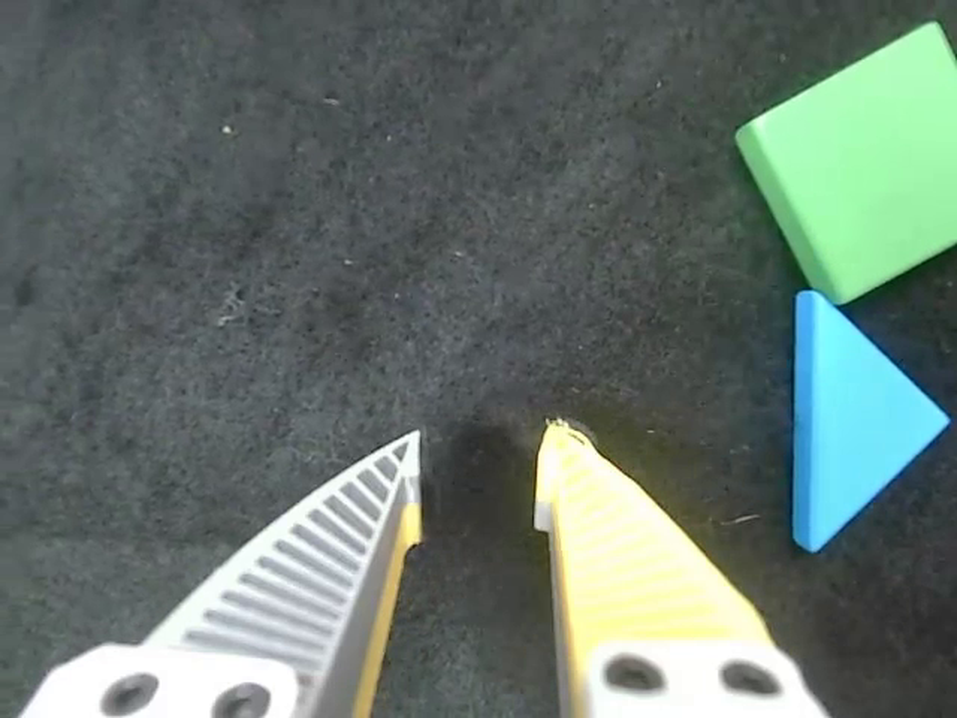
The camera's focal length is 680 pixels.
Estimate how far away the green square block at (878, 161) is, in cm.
11.3
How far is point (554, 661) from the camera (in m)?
0.136
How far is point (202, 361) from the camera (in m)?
0.132
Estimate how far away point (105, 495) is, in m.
0.136
